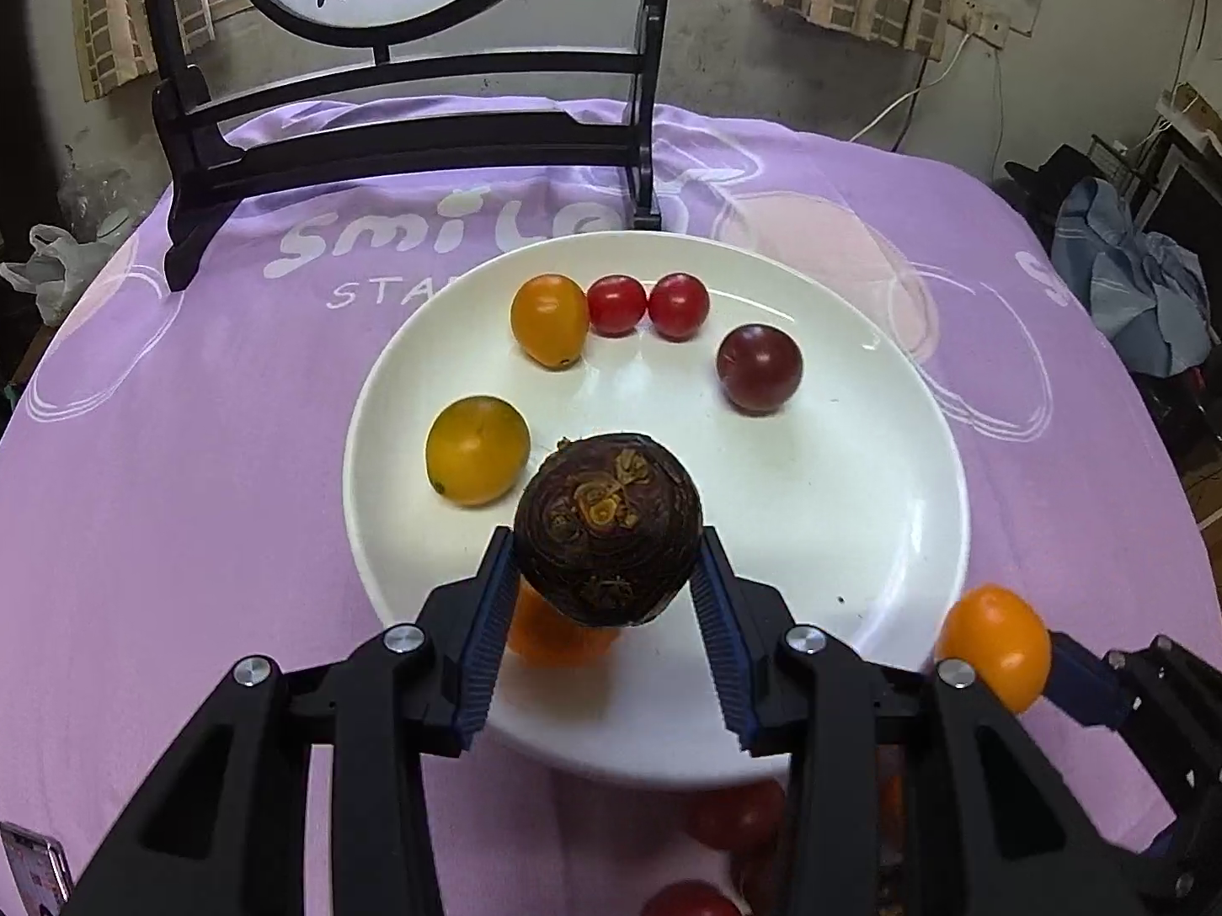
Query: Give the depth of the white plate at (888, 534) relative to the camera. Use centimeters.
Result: 19.6 centimeters.
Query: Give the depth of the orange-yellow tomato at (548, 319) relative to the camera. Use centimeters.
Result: 22.5 centimeters.
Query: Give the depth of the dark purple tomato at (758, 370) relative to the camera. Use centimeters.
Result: 21.5 centimeters.
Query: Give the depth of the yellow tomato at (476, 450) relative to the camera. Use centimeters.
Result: 17.6 centimeters.
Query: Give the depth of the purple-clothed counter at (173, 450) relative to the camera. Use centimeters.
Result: 19.7 centimeters.
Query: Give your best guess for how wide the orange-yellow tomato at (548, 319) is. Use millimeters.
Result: 37 millimeters.
